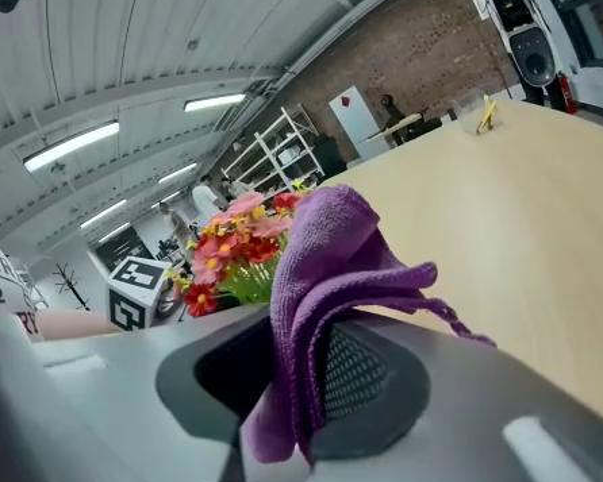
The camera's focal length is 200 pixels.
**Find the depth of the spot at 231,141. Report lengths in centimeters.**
The depth is 511.3 centimeters.

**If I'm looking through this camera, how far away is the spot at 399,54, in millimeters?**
2384 millimeters.

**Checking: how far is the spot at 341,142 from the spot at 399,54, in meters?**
Approximately 2.065 meters.

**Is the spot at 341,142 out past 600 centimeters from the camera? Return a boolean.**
False

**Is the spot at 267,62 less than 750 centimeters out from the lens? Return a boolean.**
True

